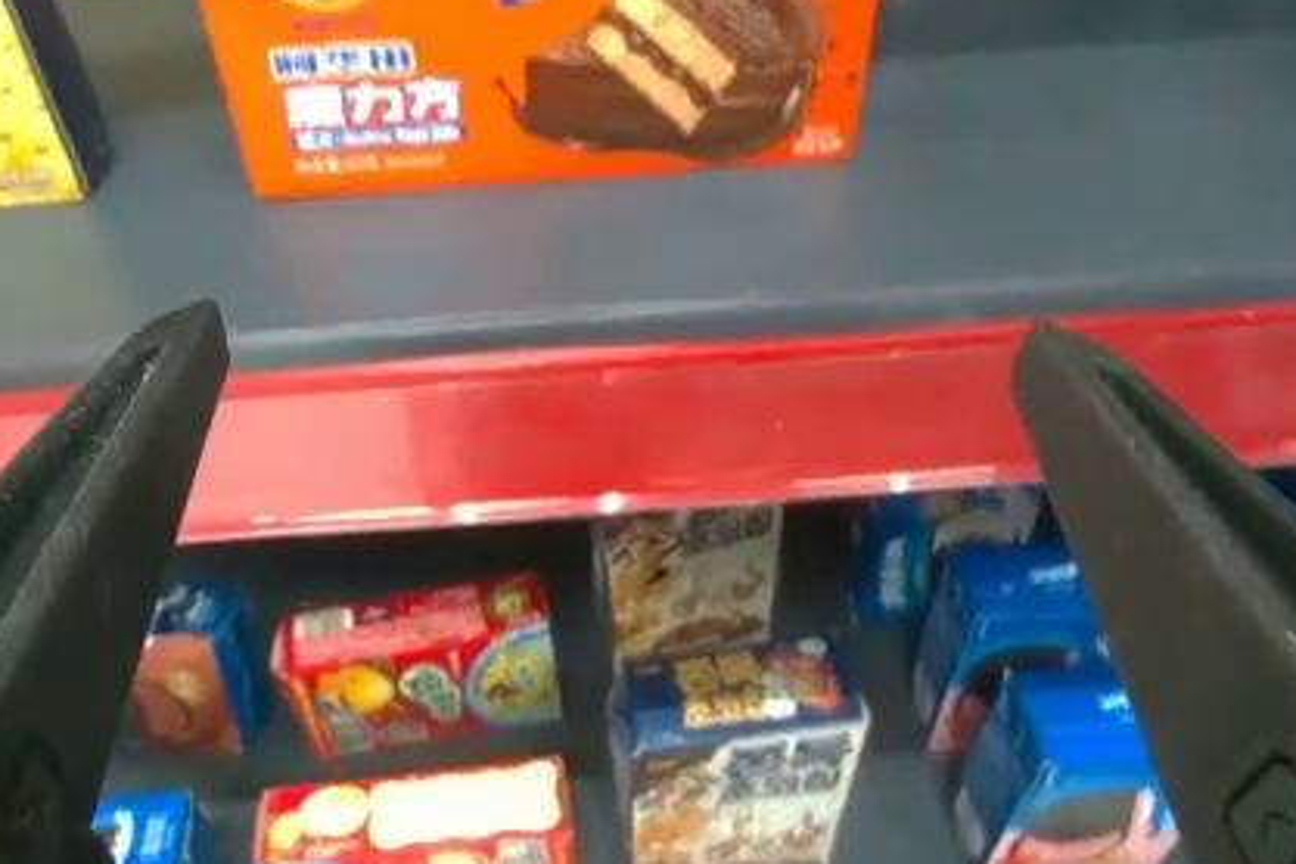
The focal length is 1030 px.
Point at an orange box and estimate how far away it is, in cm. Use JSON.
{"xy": [514, 7], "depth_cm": 26.0}
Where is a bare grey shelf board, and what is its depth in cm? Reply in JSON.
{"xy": [1198, 113], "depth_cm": 31.4}
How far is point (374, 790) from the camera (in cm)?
49.5
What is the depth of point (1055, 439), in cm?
11.5
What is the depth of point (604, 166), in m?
0.29
